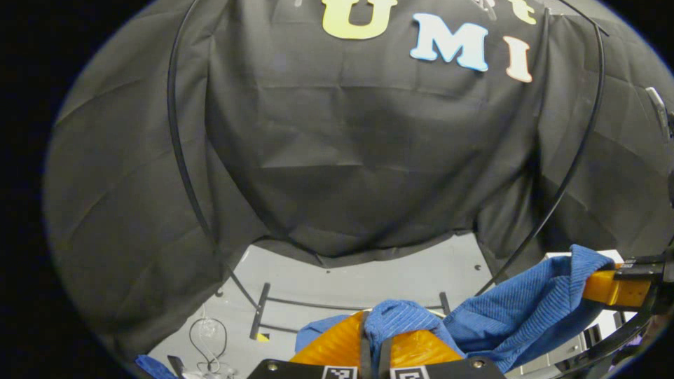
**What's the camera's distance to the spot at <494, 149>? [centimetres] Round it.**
Roughly 91 centimetres

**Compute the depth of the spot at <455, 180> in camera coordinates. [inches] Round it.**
Roughly 40 inches

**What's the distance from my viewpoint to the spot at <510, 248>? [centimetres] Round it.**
Roughly 100 centimetres

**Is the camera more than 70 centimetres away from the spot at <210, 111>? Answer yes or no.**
Yes

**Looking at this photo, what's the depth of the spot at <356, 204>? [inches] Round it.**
Roughly 42 inches

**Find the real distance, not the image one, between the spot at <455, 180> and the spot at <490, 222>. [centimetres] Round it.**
Roughly 46 centimetres

